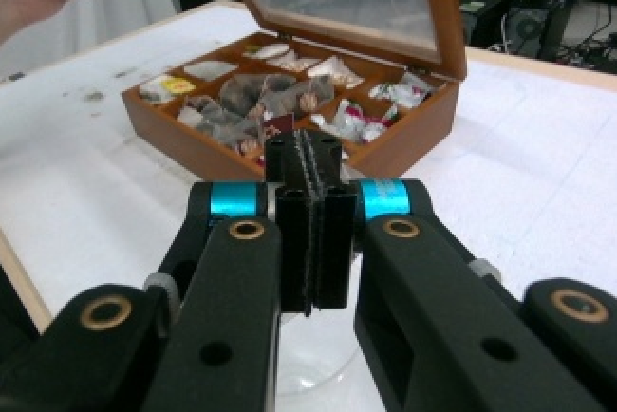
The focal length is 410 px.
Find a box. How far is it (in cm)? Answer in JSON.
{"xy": [355, 12], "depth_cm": 36.2}
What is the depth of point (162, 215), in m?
0.344
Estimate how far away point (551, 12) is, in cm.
148.6
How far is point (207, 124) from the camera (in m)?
0.377
